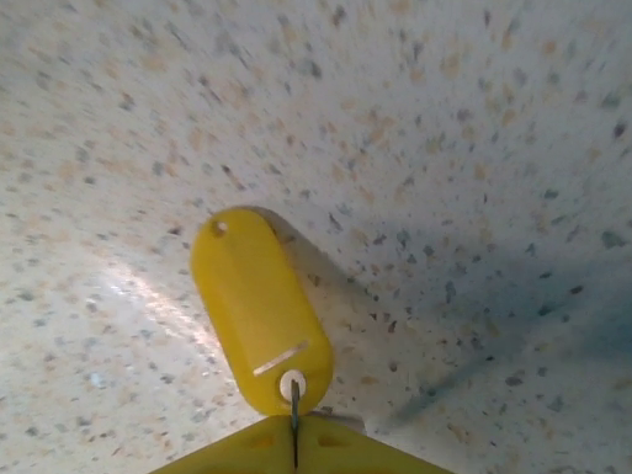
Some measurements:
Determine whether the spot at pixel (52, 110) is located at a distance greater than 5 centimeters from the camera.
Yes.

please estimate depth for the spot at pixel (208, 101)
11.1 centimeters.

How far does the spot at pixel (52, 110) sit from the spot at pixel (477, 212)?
10.4 centimeters.

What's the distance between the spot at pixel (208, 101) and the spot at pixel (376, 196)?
4.4 centimeters.

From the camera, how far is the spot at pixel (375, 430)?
11.1 centimeters.

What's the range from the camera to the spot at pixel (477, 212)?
10.2 centimeters.

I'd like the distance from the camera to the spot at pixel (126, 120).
11.5 centimeters.

